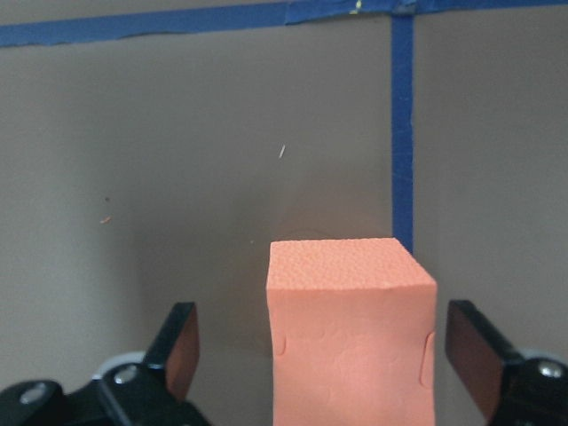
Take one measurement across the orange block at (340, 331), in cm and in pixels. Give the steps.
Real size ≈ 5.5 cm
Edge pixels: (272, 331), (432, 331)
Size in pixels = 432 - 272 = 160 px
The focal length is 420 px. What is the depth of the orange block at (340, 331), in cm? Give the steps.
Distance = focal length * real size / size in pixels = 420 * 5.5 / 160 = 14.4 cm
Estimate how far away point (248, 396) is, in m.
0.213
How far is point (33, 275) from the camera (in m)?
0.199
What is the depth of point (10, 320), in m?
0.203
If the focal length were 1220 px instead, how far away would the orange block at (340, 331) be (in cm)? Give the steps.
Distance = focal length * real size / size in pixels = 1220 * 5.5 / 160 = 41.9 cm
